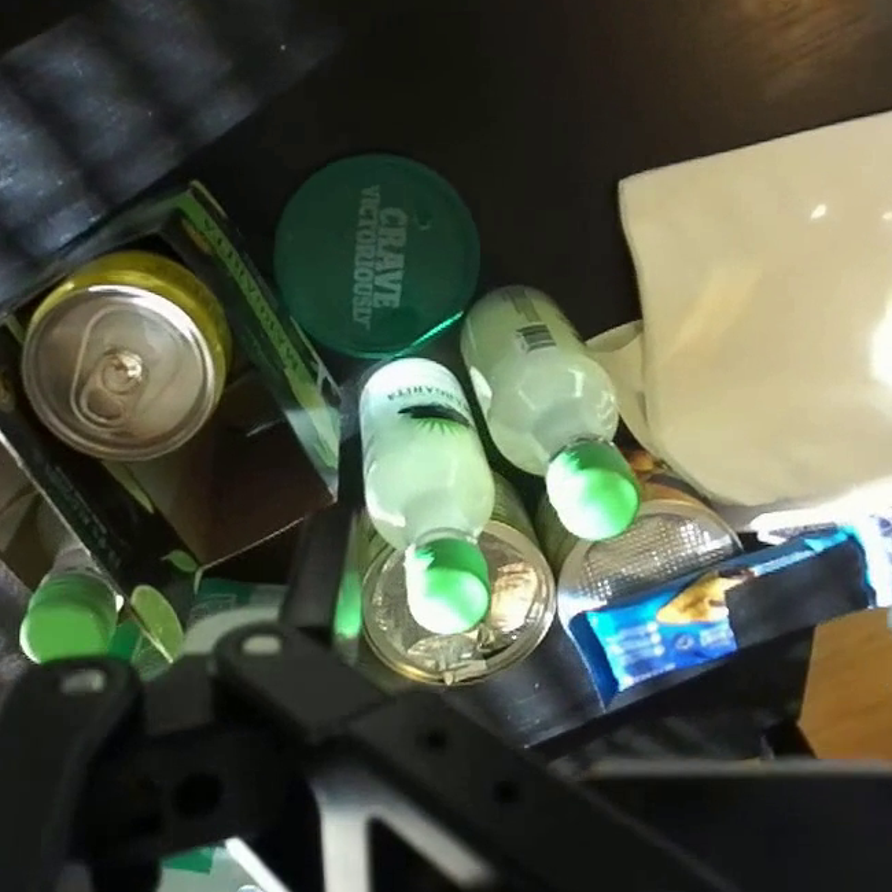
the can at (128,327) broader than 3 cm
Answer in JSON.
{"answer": true}

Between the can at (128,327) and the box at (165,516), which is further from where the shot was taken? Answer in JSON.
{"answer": "box"}

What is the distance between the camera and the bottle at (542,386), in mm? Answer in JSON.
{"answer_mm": 350}

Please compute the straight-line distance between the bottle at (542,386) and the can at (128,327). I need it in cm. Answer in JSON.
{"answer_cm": 14.1}

